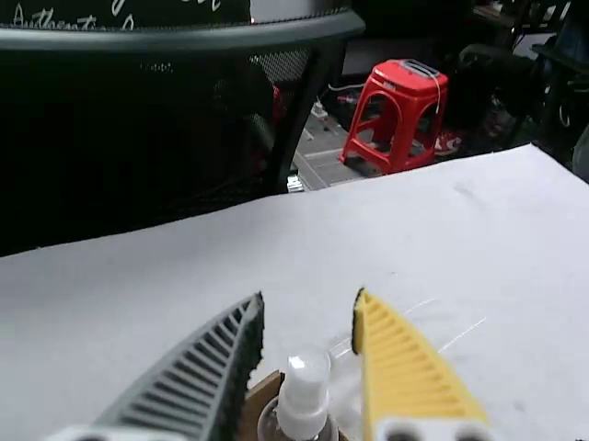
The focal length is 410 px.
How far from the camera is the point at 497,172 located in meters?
0.555

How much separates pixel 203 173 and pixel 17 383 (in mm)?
304

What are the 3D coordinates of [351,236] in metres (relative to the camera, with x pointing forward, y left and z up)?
(0.434, -0.058, -0.016)

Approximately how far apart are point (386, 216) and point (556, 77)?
3.954 feet

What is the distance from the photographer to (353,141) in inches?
65.26

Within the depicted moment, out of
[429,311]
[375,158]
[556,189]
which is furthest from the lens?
[375,158]

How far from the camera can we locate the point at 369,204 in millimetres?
476

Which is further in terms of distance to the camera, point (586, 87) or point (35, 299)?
point (586, 87)

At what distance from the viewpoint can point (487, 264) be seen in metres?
0.424

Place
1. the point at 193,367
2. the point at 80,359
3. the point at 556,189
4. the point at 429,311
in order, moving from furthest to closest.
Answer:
1. the point at 556,189
2. the point at 429,311
3. the point at 80,359
4. the point at 193,367

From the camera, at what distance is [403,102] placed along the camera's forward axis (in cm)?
144.4

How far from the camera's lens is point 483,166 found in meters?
0.563

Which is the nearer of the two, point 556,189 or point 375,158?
point 556,189

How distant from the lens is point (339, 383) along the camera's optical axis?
313 millimetres

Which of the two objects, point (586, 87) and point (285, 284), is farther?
point (586, 87)

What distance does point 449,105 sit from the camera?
168.9cm

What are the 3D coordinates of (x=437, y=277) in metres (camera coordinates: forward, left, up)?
(0.404, -0.138, -0.054)

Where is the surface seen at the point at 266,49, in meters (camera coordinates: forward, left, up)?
(0.370, 0.026, 0.154)

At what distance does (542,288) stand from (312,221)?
23.5 centimetres

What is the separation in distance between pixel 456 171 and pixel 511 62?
1.187m

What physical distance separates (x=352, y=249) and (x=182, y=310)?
0.174 m

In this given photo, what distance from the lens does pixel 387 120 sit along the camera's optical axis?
1650 mm

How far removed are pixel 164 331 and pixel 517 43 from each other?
5.526 feet
